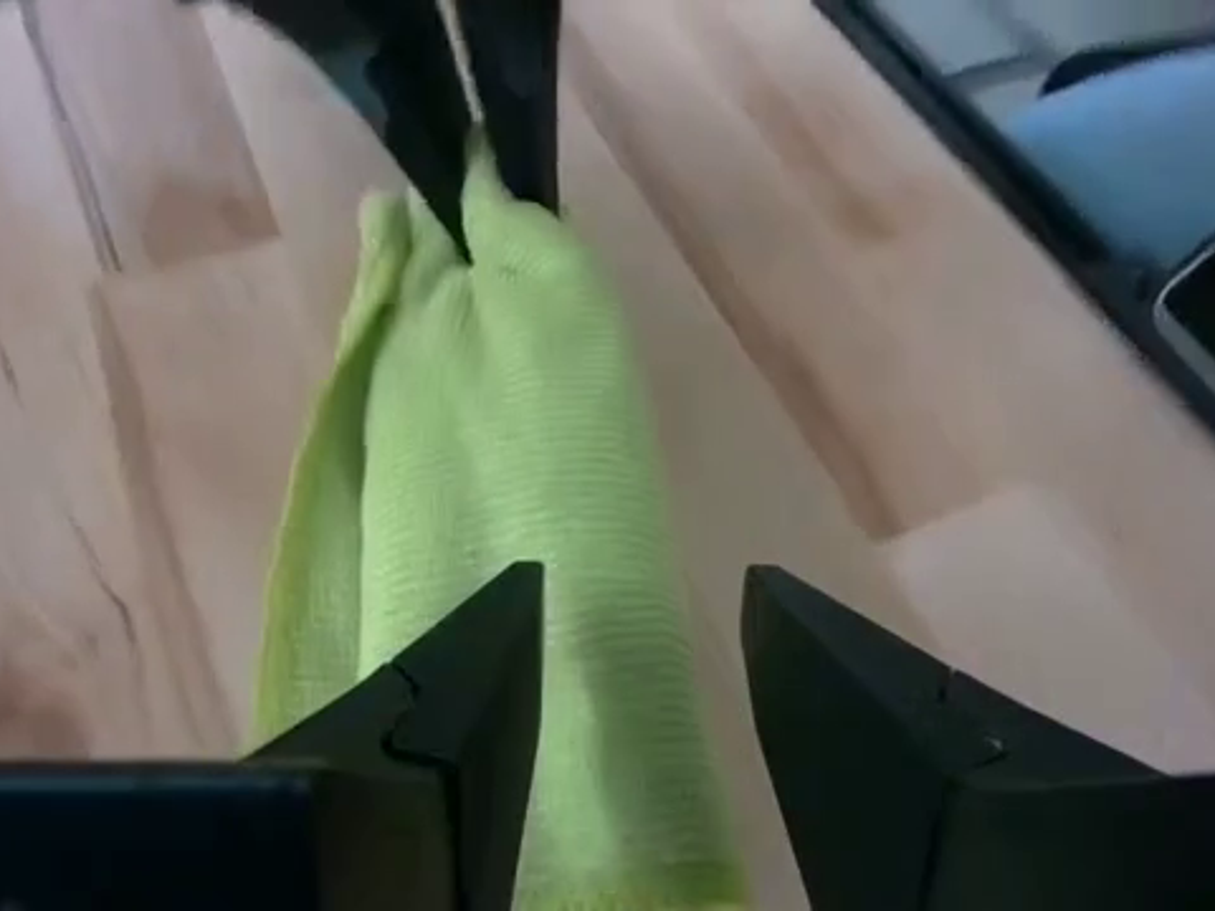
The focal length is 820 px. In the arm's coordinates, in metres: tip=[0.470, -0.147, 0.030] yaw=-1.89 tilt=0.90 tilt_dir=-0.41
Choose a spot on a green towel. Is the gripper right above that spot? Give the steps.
Green towel: pixel (479, 454)
Spot straight below the gripper: (629, 667)
Gap right in the image ~ -0.026 m
Gap up in the image ~ 0.040 m
Image right, in the arm's axes = (cos(yaw), sin(yaw)) = (cos(-1.89), sin(-1.89)) = (-0.314, -0.949)
Image up, in the arm's axes = (-sin(yaw), cos(yaw)) = (0.949, -0.314)
Move = gap right * image right + gap up * image up = -0.026 * (-0.314, -0.949) + 0.040 * (0.949, -0.314) = (0.046, 0.012) m
Goal = tip + move = (0.470, -0.147) + (0.046, 0.012) = (0.516, -0.135) m
Distance to move = sqrt(0.046**2 + 0.012**2) = 0.048 m
Lined up (within 0.02 m)? 0.048 >= 0.02, so no
